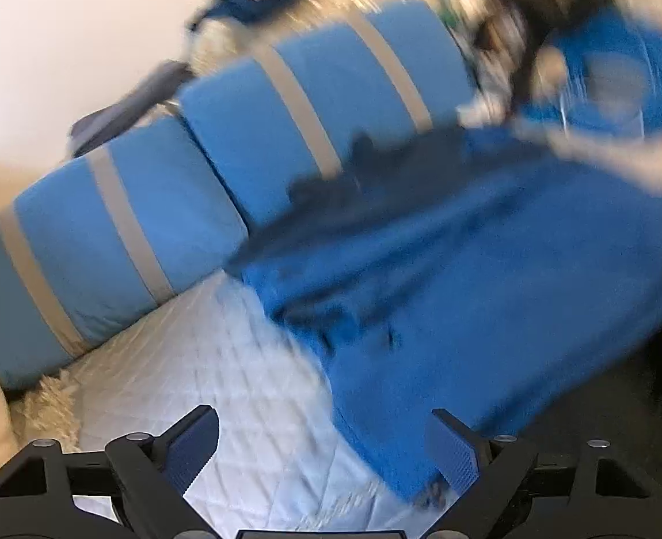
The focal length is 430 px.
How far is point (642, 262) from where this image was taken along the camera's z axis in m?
0.30

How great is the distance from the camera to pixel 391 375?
380mm

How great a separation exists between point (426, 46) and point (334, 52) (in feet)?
0.63

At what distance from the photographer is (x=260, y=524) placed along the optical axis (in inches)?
12.84

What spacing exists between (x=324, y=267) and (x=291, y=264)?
6.3 cm

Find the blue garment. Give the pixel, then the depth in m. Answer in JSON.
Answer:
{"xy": [467, 297], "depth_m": 0.419}

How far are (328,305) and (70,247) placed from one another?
512mm

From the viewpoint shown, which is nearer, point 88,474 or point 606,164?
point 88,474

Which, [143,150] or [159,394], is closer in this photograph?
[159,394]

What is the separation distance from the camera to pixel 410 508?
0.29m

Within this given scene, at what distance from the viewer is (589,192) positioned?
1.433ft

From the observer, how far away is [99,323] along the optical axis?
27.67 inches

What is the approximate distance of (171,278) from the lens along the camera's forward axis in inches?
29.11

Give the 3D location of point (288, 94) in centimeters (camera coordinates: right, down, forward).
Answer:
(-7.6, -32.5, 75.1)

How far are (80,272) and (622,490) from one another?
2.604 ft

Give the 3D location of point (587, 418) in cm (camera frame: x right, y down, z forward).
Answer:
(16.1, 8.7, 22.2)

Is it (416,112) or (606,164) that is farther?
(416,112)

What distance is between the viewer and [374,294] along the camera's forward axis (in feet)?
1.48
